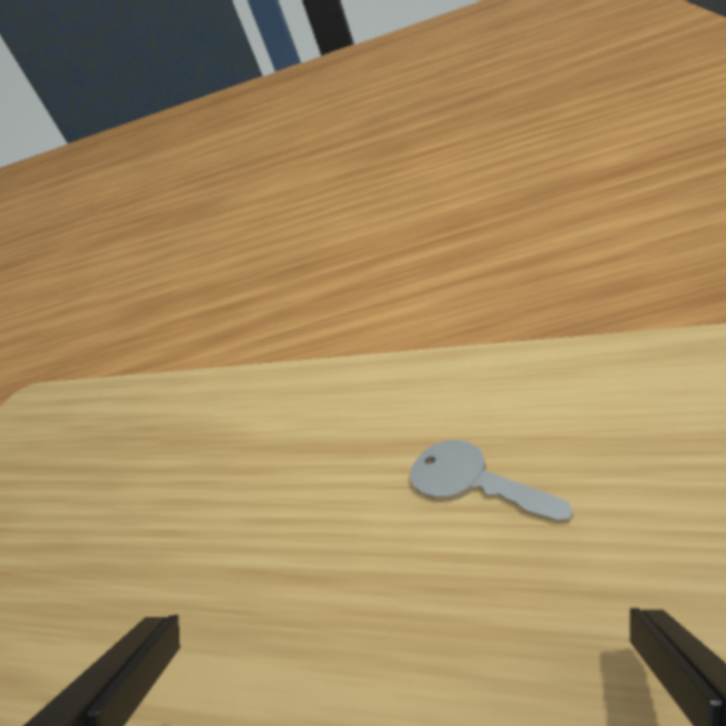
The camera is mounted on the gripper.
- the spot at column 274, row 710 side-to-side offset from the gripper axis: Left 3 cm
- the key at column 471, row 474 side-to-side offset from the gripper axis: Right 2 cm
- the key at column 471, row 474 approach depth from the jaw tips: 6 cm
